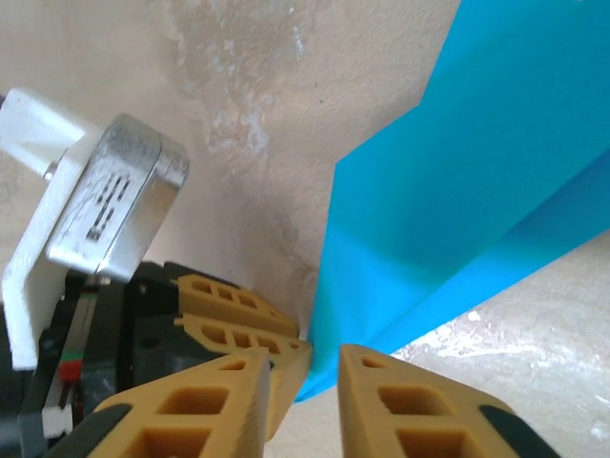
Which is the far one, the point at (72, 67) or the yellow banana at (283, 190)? yellow banana not found
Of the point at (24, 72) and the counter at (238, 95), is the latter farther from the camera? no
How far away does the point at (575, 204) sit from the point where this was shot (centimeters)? approx. 9.9 cm
